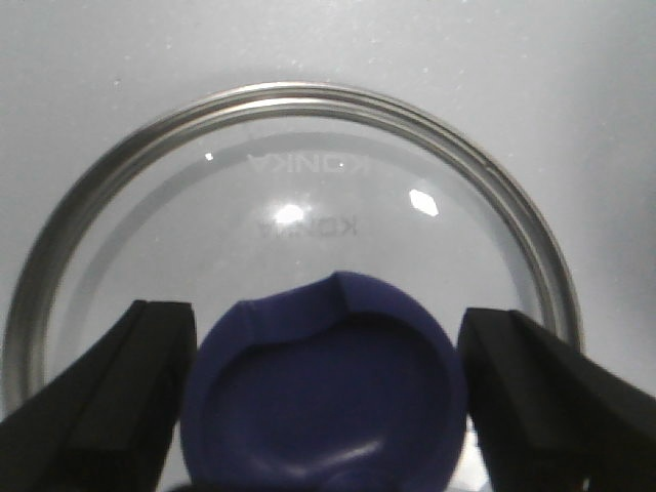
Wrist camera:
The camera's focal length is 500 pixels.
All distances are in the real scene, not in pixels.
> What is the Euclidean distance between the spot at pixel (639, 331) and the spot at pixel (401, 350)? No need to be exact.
Around 4 inches.
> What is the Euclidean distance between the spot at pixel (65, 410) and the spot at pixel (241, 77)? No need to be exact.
Around 5 inches.
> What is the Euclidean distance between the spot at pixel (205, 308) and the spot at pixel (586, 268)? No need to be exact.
Around 5 inches.
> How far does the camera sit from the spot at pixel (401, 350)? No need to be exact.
The camera is 4 inches from the spot at pixel (401, 350).
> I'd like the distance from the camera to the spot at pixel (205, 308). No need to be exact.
It's roughly 7 inches from the lens.
